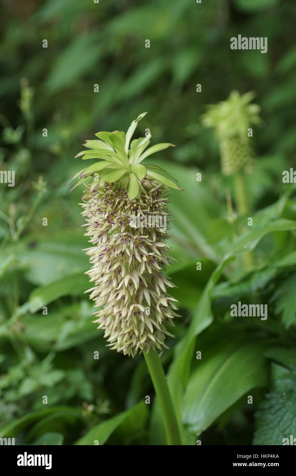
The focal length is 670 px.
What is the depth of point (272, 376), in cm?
63.0
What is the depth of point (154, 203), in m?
0.534
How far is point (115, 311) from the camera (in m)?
0.541
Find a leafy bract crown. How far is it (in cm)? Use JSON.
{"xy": [123, 160], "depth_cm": 53.3}
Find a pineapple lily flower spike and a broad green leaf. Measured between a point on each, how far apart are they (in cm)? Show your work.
Pineapple lily flower spike: pixel (130, 250), depth ≈ 53.3 cm
Broad green leaf: pixel (221, 381), depth ≈ 63.1 cm
Difference in the image plane ≈ 15.0 cm
Depth difference = 63.1 − 53.3 = 9.8 cm
Total distance = √(difference in the image plane² + depth difference²) = √(15.0² + 9.8²) = 17.9 cm
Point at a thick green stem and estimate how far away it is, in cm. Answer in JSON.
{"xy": [243, 210], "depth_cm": 92.1}
